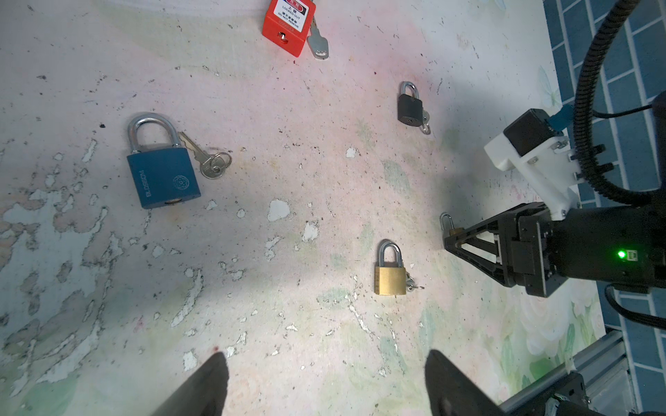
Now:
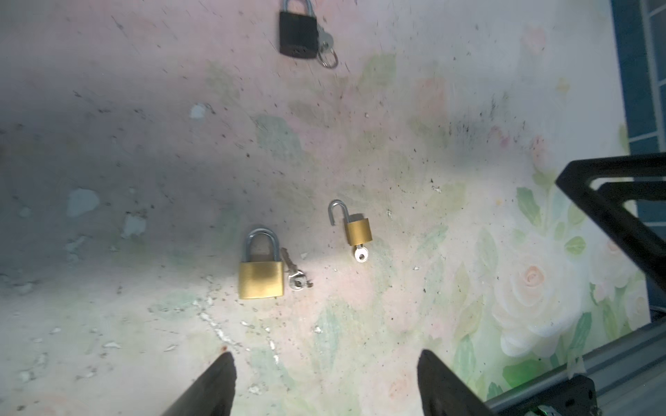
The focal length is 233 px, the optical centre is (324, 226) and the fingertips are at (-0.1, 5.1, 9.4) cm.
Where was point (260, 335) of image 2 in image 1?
[386, 326]
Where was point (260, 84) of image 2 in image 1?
[386, 139]
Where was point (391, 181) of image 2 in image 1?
[460, 216]
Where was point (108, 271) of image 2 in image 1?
[292, 266]
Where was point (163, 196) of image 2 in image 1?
[329, 211]
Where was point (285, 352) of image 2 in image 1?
[401, 341]
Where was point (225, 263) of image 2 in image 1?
[365, 266]
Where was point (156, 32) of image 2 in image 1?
[329, 95]
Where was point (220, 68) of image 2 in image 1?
[364, 124]
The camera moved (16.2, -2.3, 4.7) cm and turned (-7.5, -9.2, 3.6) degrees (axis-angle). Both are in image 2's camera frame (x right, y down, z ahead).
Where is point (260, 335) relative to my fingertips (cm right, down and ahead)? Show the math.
Same point in image 1: (386, 326)
Lens distortion: small
With the camera's turn undone = (386, 326) rotated by (7.5, 9.2, -3.6) degrees = (430, 291)
Disparity in x = 430 - 260 = 170 px
Pixels from centre = 430 - 324 = 106 px
Depth = (focal length × move right - pixels from centre × move ahead) / disparity = (233 × 16.2 - 106 × 4.7) / 170 = (3774.6 - 498.2) / 170 = 3276.4 / 170 = 19.3 cm
Right of the camera ≈ -5.2 cm
Down from the camera ≈ 8.3 cm
From the fingertips = (right, down, depth) - fingertips = (-5.2, 8.3, 19.3) - (-0.1, 5.1, 9.4) = (-5.1, 3.2, 9.9) cm
Between the fingers? no
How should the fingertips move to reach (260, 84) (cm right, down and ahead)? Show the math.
Same point in image 1: (386, 139)
Lens distortion: small
With the camera's turn undone = (386, 139) rotated by (7.5, 9.2, -3.6) degrees = (426, 90)
Disparity in x = 426 - 260 = 166 px
Pixels from centre = 426 - 324 = 102 px
Depth = (focal length × move right - pixels from centre × move ahead) / disparity = (233 × 16.2 - 102 × 4.7) / 166 = (3774.6 - 479.4) / 166 = 3295.2 / 166 = 19.9 cm
Right of the camera ≈ -5.4 cm
Down from the camera ≈ -11.5 cm
From the fingertips = (right, down, depth) - fingertips = (-5.4, -11.5, 19.9) - (-0.1, 5.1, 9.4) = (-5.3, -16.6, 10.5) cm
Between the fingers? no
